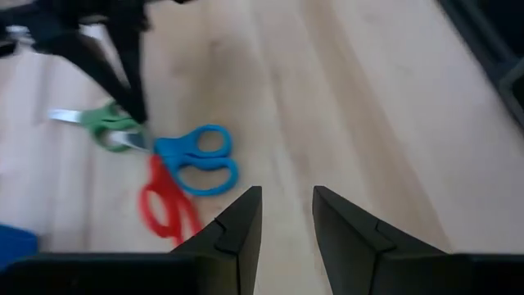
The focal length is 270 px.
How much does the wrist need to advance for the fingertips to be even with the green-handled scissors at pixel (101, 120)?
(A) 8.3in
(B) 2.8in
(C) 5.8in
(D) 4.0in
(C)
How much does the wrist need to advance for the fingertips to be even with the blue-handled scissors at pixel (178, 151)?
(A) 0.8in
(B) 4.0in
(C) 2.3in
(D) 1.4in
(B)
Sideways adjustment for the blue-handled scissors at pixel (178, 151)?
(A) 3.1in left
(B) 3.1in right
(A)
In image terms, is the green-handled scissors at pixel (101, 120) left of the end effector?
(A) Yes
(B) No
(A)
